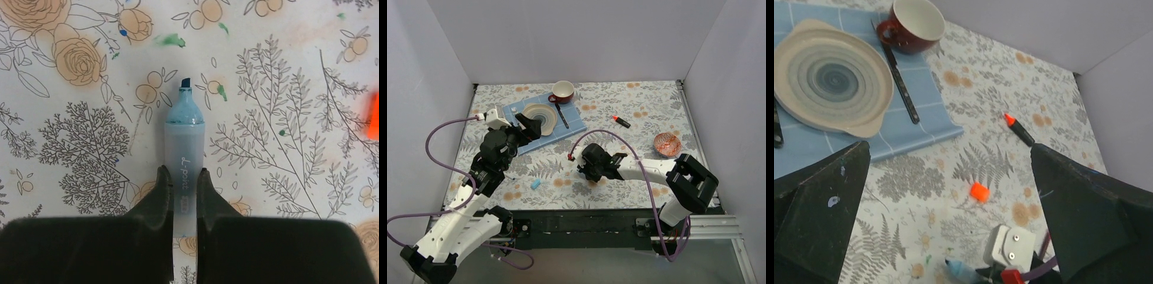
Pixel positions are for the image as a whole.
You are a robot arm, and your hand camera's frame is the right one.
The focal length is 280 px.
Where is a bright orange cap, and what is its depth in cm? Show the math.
Position in the image: (979, 192)
Endpoints: (971, 186), (988, 197)
Size in the image = √((988 − 971)² + (197 − 186)²) = 20 px
True size ≈ 3.6 cm
Distance = focal length × true size ÷ size in the image = 280 × 3.6 ÷ 20 = 50.4 cm
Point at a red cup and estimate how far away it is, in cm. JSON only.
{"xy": [914, 21], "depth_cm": 54.8}
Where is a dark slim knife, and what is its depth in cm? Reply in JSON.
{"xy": [901, 82], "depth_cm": 52.3}
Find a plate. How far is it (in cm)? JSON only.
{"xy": [830, 78], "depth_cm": 44.4}
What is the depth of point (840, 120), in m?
0.418
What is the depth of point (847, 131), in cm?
40.4
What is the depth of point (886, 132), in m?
0.463
